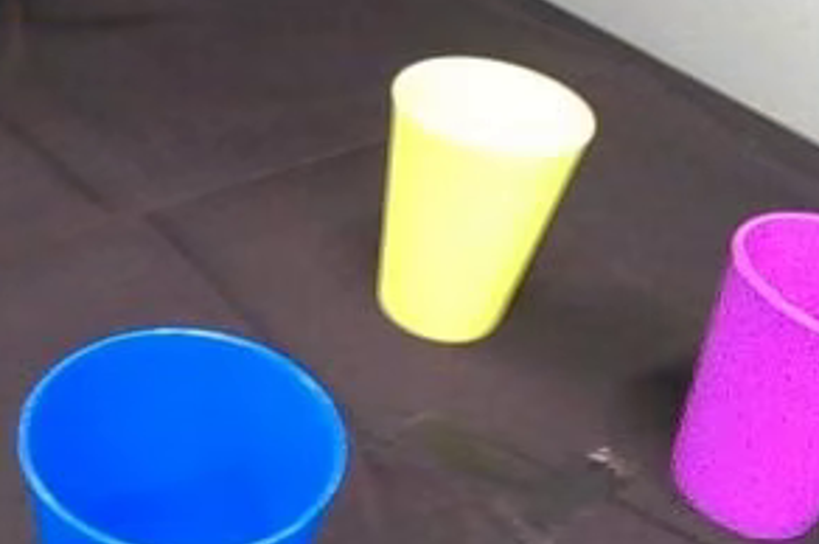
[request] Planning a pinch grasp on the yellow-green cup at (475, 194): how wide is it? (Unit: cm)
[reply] Around 5.6 centimetres, I'd say.
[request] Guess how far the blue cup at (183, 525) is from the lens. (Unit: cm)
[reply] Its depth is about 27.3 centimetres.
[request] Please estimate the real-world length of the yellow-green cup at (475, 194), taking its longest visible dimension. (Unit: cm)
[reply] It's 9.6 centimetres long.
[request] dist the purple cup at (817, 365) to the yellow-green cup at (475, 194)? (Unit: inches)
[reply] I'd say 4.2 inches.
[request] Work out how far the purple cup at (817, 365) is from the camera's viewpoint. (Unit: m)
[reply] Maybe 0.280 metres.
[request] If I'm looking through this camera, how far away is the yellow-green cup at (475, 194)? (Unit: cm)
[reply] Close to 33.6 centimetres.
